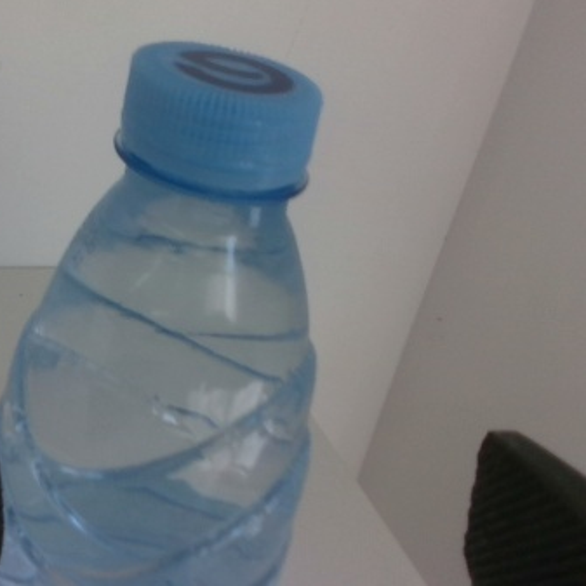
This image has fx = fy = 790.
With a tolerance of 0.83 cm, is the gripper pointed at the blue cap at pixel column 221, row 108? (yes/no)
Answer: No
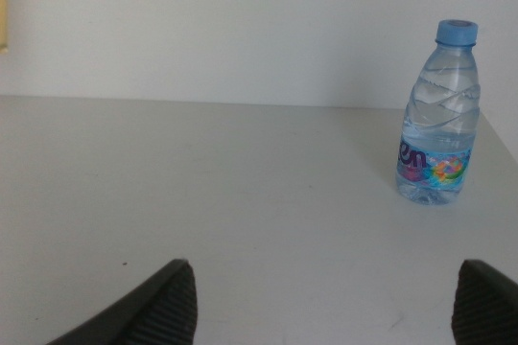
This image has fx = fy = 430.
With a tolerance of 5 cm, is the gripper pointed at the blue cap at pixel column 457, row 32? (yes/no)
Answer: No
